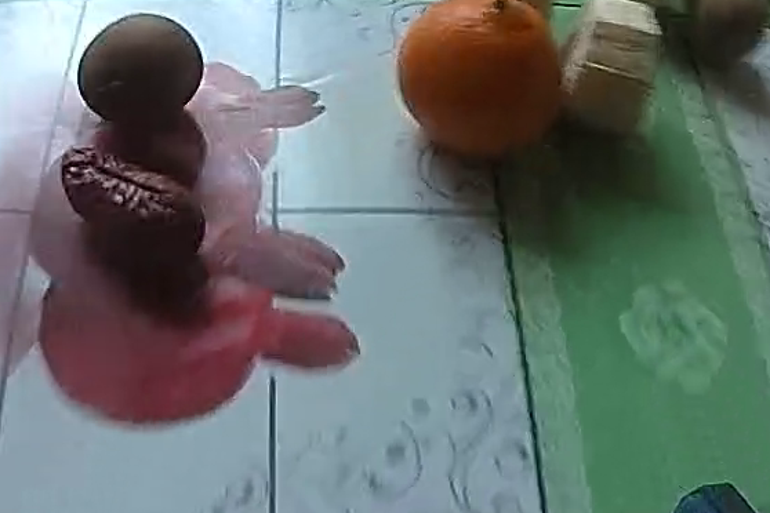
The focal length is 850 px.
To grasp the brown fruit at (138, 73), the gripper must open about 2.6 centimeters.
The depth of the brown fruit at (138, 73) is 16.8 centimeters.
